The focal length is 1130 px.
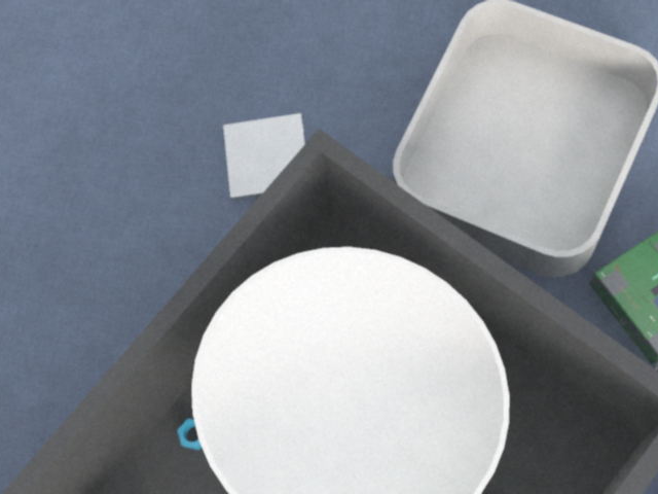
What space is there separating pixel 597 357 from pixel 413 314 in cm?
12.0

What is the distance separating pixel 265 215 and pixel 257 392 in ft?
0.380

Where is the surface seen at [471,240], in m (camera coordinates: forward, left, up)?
(0.721, -0.091, 0.004)

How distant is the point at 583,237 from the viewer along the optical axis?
0.837 m

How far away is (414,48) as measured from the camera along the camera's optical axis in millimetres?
902

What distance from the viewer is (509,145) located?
866 millimetres

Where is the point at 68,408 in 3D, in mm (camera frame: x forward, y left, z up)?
(831, 193, -119)

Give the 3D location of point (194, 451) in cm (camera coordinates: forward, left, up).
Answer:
(81.0, 9.7, -14.7)

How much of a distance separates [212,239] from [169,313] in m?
0.151

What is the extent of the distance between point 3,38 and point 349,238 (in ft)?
1.130

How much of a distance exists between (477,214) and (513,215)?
0.087 ft

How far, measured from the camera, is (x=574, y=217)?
2.765 ft

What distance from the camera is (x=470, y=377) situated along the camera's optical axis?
2.370 feet

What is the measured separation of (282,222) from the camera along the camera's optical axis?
773 mm

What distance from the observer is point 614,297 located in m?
0.795

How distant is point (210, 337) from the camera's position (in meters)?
0.688

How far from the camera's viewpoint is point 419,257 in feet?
2.608

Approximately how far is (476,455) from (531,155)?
0.266 meters
